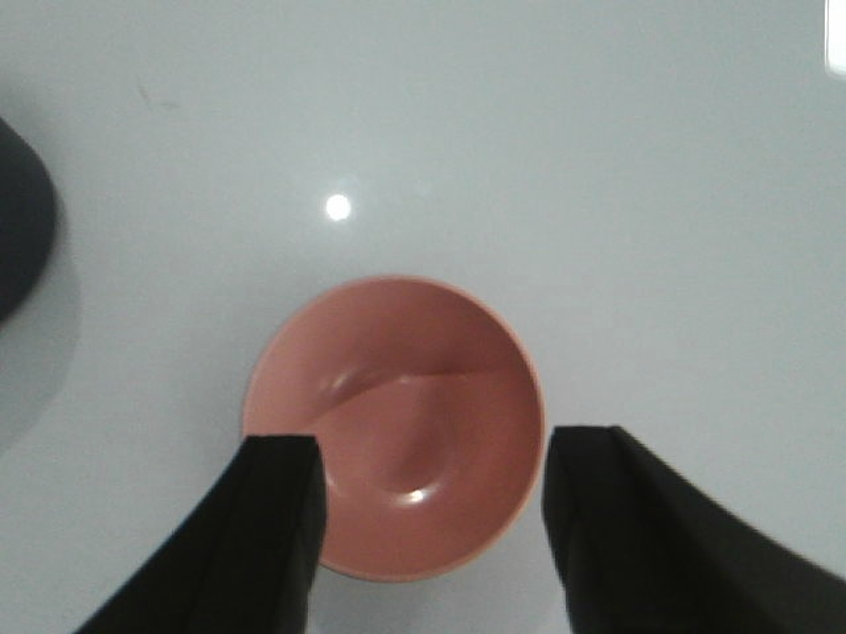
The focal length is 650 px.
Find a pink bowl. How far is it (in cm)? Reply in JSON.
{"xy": [413, 386], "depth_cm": 34.1}
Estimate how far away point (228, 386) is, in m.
0.358
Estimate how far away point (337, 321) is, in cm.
33.0
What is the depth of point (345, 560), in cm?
27.1
